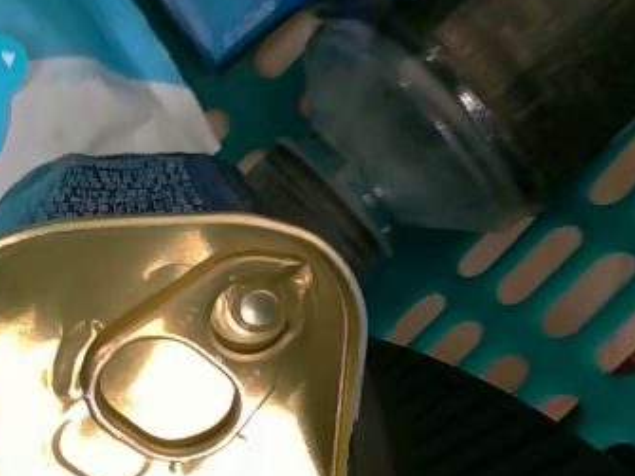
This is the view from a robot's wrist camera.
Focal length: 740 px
whether pixel x=302, y=442 is farther from the viewer than pixel x=281, y=80
Reply YES or NO.
NO
Not the pixel distance, the real one: how far is pixel x=355, y=109 from pixel x=281, y=80?
Looks like 44 mm.
Estimate, in the real 3D scene, the distance from pixel x=302, y=442 to pixel x=476, y=141.
It's about 89 mm.
Pick the farther one: pixel x=355, y=109 or pixel x=450, y=310.
Pixel x=450, y=310 is further away.
What depth would a depth sensor at the camera report for pixel x=122, y=336?
About 94 mm.
Of pixel x=258, y=249 and pixel x=476, y=141, is the latter farther from the camera? Reply YES or NO.
YES
